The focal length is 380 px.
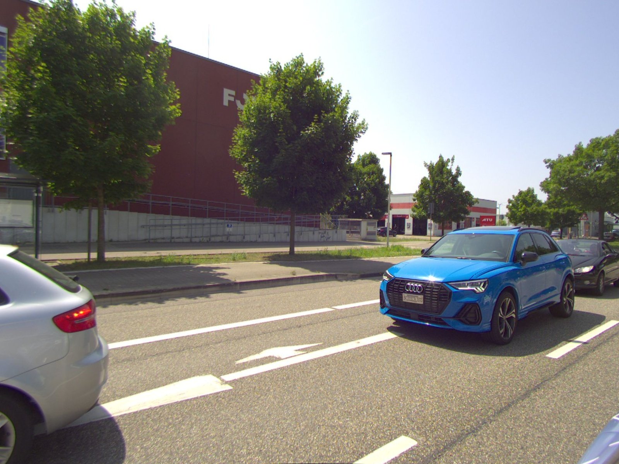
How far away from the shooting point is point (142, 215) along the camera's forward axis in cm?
2235

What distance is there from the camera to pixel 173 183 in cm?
2511

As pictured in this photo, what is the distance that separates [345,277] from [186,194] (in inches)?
658

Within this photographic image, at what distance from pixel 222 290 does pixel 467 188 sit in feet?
111

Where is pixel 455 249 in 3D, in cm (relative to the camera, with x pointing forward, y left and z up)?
(745, -284, -32)

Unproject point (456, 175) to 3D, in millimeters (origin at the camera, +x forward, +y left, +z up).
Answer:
(38157, -14760, 5447)

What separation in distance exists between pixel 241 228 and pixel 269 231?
2332 mm

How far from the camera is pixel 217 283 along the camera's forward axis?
9.56 m

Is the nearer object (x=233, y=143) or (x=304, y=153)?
(x=304, y=153)

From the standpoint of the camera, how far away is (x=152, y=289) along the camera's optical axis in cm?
857

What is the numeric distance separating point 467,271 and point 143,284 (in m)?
7.16

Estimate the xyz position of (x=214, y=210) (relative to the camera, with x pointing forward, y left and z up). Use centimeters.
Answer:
(2698, 665, 144)

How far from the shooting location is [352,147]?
1632 cm

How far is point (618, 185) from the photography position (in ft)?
110

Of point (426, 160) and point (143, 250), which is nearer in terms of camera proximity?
point (143, 250)

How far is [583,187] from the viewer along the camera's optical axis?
117ft

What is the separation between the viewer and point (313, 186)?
15.9 meters

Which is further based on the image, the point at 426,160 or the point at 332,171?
the point at 426,160

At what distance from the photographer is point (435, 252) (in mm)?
6649

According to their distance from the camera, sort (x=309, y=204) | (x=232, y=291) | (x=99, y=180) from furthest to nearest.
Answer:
1. (x=309, y=204)
2. (x=99, y=180)
3. (x=232, y=291)

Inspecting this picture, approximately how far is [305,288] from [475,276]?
5601 millimetres

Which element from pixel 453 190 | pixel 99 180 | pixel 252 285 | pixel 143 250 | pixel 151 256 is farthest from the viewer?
pixel 453 190

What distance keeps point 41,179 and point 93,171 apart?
234cm
